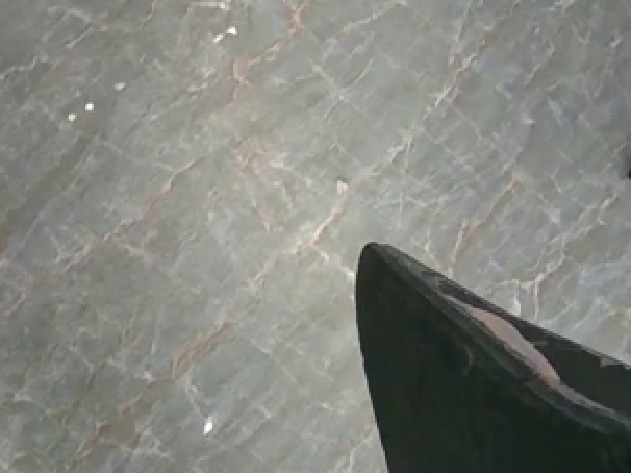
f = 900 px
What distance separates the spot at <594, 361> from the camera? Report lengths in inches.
4.2 in
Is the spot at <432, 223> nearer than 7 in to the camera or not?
no
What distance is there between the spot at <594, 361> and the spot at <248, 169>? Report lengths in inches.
9.7 in
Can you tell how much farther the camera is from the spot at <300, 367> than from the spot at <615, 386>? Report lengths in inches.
10.6 in
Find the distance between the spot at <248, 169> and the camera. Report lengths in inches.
13.6 in
